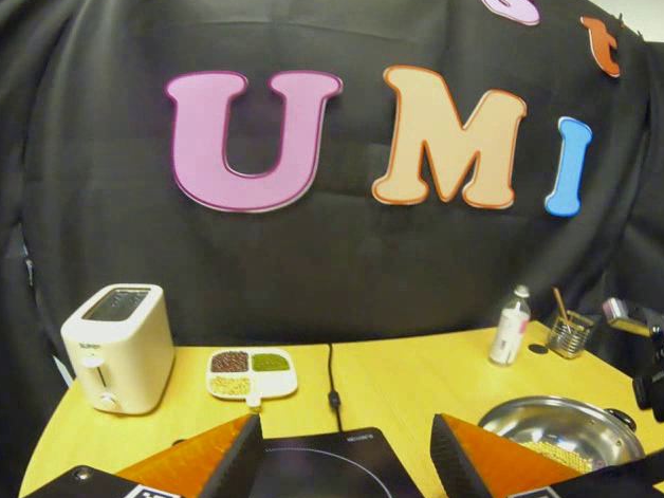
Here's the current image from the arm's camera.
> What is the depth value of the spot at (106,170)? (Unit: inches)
About 20.7 inches
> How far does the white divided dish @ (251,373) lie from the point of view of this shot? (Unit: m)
About 0.536 metres
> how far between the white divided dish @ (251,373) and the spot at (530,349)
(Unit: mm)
About 609 millimetres
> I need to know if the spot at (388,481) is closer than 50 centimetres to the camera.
Yes
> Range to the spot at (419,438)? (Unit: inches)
About 15.9 inches
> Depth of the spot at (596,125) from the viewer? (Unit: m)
About 0.619 metres
